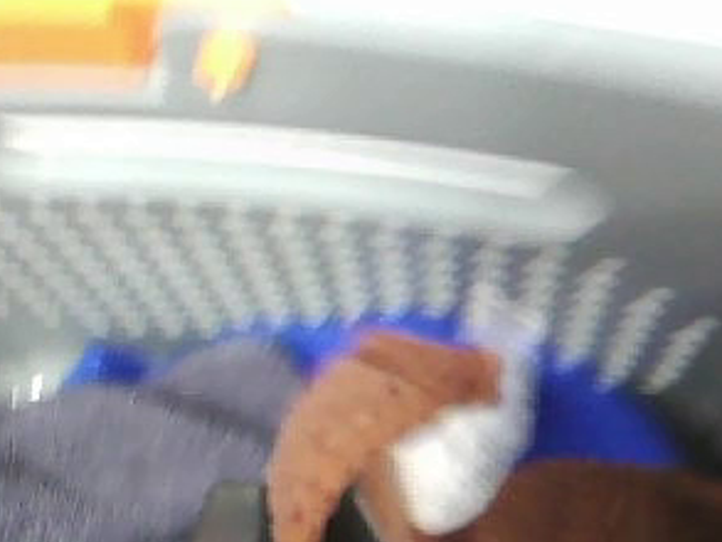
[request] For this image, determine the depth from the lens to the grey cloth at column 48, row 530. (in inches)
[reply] Approximately 10.9 in.
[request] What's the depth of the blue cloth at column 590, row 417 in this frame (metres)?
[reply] Approximately 0.279 m.
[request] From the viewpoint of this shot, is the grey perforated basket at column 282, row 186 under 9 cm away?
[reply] No.
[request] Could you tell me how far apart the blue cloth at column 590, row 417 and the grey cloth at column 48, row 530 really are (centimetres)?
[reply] Approximately 12.6 cm.
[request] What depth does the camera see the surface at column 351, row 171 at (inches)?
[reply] Approximately 7.9 in.
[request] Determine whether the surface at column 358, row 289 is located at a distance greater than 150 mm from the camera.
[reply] Yes.
